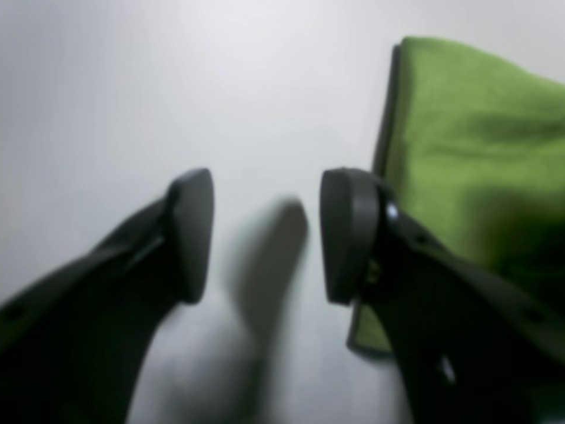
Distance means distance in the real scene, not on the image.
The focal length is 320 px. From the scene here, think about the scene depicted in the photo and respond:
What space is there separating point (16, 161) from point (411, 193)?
157mm

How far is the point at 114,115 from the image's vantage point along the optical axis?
0.350 ft

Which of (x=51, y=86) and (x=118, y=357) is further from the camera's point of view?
(x=51, y=86)

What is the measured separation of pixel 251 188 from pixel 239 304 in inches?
1.95

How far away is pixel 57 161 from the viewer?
4.05 inches

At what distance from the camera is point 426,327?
7.5cm

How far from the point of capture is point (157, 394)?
0.419 ft

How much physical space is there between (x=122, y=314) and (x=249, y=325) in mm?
74

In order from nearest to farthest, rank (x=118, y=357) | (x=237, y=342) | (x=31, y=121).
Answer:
(x=118, y=357) → (x=31, y=121) → (x=237, y=342)

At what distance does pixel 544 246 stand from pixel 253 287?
168mm

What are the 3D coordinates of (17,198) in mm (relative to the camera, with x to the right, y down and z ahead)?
(-86, -5, 101)

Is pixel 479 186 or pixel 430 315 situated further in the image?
pixel 479 186

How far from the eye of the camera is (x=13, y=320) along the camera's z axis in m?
0.052

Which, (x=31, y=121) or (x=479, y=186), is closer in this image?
(x=31, y=121)

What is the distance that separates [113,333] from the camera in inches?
2.74

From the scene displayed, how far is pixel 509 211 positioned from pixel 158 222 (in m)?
0.182

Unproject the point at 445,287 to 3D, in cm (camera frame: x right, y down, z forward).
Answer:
(3.5, 1.6, 6.9)

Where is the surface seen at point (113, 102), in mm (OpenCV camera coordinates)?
(-57, -37, 106)

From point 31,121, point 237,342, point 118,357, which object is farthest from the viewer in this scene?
point 237,342

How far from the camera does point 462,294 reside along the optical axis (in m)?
0.065

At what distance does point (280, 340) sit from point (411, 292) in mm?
81

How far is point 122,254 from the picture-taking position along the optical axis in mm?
71

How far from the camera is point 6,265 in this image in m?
0.103
